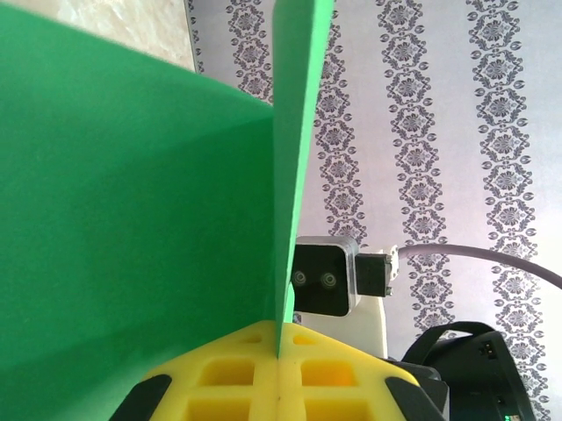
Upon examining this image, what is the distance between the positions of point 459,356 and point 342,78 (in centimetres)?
52.3

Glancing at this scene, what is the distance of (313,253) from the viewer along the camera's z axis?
0.577 feet

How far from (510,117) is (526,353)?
416 millimetres

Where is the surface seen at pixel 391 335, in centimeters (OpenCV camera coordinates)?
(22.4, 23.6, 66.5)

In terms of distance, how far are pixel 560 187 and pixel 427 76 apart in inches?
10.95

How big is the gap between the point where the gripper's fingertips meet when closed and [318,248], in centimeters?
8.5

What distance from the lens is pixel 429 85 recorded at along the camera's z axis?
1.891 feet

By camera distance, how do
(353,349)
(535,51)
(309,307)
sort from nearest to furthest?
(353,349) < (309,307) < (535,51)

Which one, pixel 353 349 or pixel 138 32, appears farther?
pixel 138 32

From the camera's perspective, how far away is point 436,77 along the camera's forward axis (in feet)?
1.876

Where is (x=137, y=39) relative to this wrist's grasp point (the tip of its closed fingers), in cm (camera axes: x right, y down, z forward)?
(-17.5, -25.4, 34.0)

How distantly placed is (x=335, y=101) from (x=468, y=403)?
52.5 centimetres

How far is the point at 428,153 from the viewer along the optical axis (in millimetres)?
592

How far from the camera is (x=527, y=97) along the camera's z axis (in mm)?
543

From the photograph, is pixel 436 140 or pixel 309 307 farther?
pixel 436 140

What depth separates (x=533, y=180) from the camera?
1.825ft

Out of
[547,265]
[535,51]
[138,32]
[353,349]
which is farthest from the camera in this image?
[547,265]

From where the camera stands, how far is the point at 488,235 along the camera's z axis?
0.587 meters

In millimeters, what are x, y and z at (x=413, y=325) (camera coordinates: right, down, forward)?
(261, 213, 651)

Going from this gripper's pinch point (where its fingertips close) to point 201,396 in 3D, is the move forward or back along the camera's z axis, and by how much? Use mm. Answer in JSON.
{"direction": "back", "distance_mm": 35}

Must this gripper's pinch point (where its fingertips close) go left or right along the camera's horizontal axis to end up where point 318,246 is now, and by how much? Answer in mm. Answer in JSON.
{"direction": "right", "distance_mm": 21}

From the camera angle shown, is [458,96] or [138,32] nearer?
[138,32]

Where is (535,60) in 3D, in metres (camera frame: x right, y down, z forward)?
(0.407, -0.239, 0.535)

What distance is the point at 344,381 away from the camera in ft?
0.235

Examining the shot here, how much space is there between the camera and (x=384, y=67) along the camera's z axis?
0.592m

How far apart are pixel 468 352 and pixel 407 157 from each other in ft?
1.489

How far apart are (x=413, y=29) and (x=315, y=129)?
0.748ft
